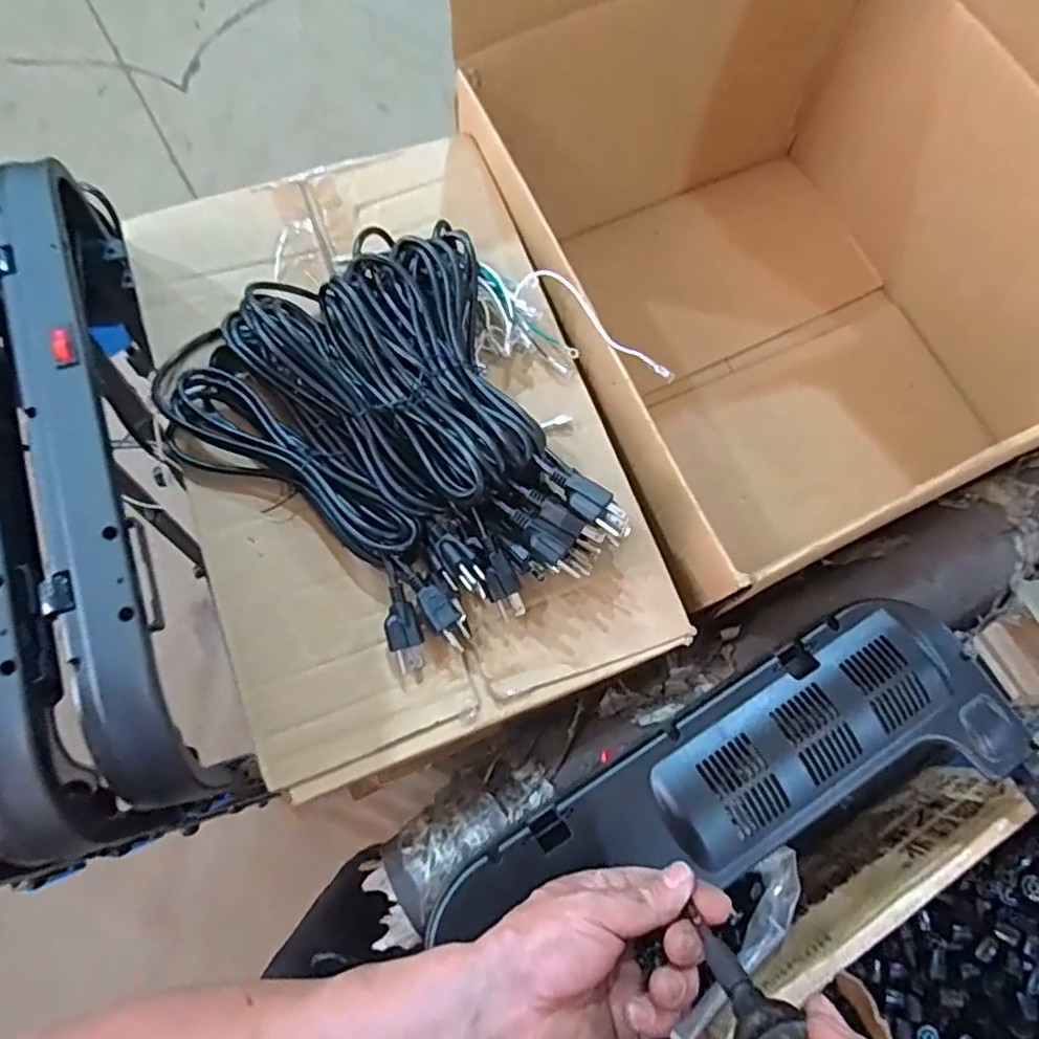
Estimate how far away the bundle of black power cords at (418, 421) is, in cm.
52.1
